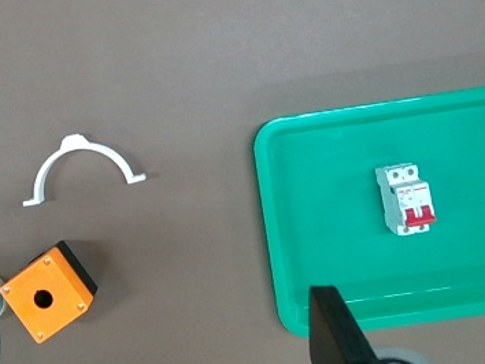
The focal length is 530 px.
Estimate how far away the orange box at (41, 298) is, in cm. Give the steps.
Actual size ≈ 8.6 cm
Opposite edges: (18, 316), (82, 269)
Size in pixels = √((82 − 18)² + (316 − 269)²) = 79 px
Distance from the camera = focal length × actual size / size in pixels = 530 × 8.6 / 79 = 57.7 cm
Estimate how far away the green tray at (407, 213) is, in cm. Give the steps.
Actual size ≈ 26.2 cm
Opposite edges: (392, 101), (423, 321)
Size in pixels = √((423 − 392)² + (321 − 101)²) = 222 px
Distance from the camera = focal length × actual size / size in pixels = 530 × 26.2 / 222 = 62.5 cm
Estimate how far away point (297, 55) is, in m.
0.645
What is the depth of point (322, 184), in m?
0.646
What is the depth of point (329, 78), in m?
0.645
